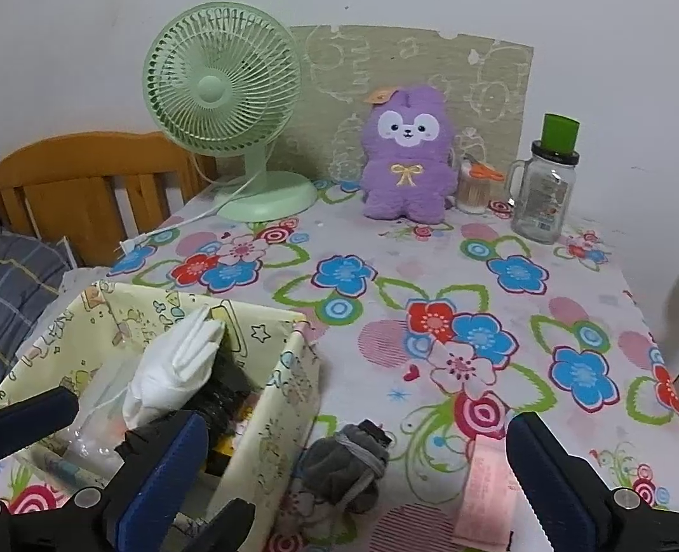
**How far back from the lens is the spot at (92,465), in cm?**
23.4 cm

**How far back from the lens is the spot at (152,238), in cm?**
54.8 cm

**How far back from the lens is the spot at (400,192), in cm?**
54.4 cm

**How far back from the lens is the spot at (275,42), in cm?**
40.8 cm

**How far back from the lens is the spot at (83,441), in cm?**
24.2 cm

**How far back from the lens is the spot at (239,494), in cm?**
15.7 cm

